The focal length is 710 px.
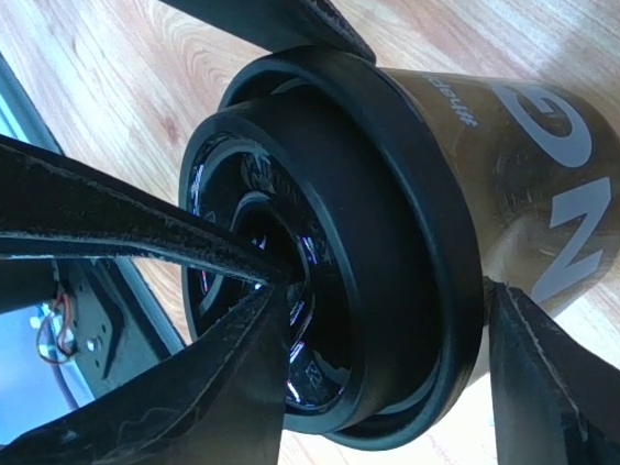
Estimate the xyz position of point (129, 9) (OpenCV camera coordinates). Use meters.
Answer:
(-0.101, -0.127, 0.411)

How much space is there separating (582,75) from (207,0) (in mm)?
110

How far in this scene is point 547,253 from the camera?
16.5 centimetres

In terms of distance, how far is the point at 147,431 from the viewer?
0.08m

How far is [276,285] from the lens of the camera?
0.15 metres

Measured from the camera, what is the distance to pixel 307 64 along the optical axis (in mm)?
141

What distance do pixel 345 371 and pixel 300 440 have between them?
0.24 m

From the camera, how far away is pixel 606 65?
191mm

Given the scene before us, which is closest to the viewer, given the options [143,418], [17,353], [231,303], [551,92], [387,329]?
[143,418]

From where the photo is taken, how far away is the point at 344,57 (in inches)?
5.68

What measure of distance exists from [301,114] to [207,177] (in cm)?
2.8

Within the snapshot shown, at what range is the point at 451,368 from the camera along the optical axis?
13.4cm

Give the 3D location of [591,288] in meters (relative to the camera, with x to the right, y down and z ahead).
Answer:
(0.082, 0.016, 0.198)

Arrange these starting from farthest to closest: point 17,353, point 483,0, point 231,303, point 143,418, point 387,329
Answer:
1. point 17,353
2. point 483,0
3. point 231,303
4. point 387,329
5. point 143,418

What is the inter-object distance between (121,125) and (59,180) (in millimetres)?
352

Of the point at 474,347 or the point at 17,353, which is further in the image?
the point at 17,353

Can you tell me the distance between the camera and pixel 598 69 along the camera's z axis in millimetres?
193

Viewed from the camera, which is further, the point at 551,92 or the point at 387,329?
the point at 551,92

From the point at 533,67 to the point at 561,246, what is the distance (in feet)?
0.23

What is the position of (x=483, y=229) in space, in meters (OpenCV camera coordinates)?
(0.037, -0.001, 0.146)

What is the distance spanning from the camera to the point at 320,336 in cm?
14.1

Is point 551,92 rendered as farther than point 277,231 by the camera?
Yes

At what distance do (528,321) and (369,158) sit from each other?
4.2cm
